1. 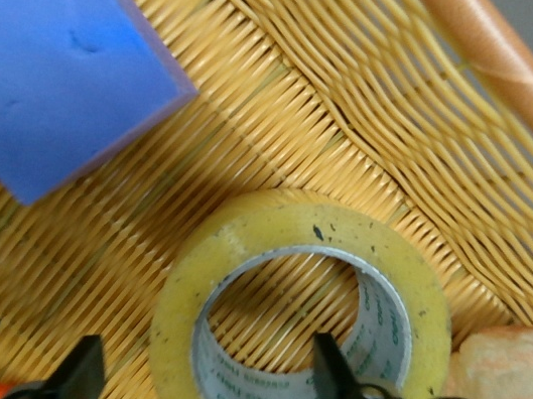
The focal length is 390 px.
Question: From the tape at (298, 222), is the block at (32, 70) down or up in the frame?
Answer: up

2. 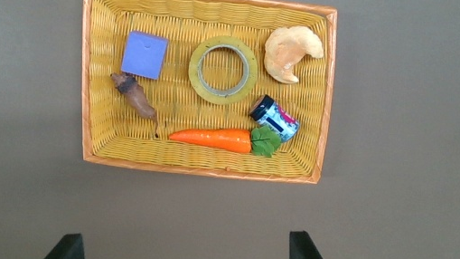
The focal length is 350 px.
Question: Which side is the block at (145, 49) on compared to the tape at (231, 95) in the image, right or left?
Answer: left

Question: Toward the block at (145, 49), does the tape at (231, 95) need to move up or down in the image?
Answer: up

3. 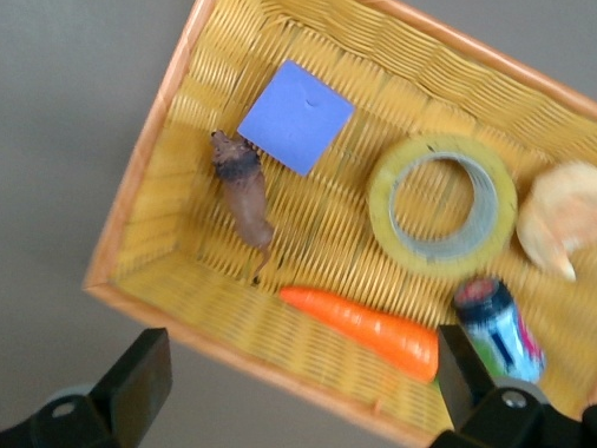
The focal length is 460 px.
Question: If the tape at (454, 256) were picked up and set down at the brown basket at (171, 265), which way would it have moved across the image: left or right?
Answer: left

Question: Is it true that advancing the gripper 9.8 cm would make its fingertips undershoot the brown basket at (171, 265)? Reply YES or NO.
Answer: YES

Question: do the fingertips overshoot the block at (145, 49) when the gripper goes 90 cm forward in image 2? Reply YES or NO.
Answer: YES

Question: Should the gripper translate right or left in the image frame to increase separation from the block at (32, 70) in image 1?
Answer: right

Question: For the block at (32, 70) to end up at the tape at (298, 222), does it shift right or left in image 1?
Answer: right

